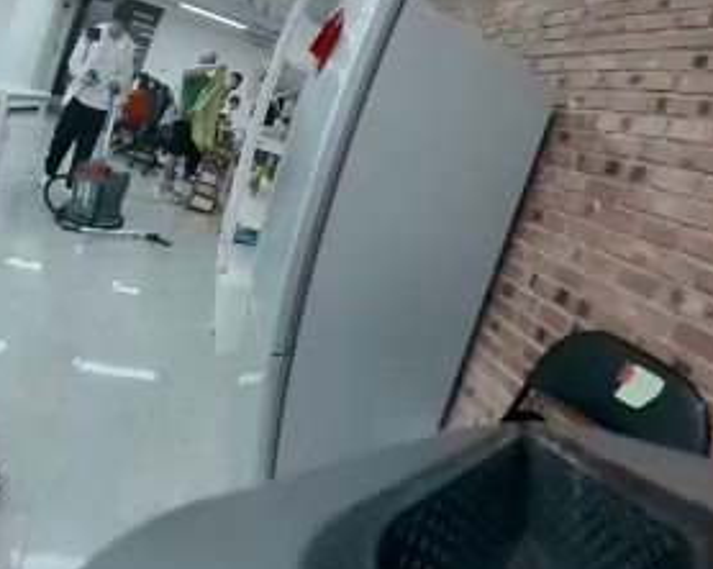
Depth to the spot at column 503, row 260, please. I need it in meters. 1.077 m
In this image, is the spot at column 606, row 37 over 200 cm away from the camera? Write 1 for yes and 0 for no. 0
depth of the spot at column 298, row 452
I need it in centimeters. 105.3 cm
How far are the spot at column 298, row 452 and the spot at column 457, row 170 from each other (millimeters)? 832 mm
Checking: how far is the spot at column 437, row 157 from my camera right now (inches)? 32.9 in
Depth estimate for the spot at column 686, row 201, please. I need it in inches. 22.2 in
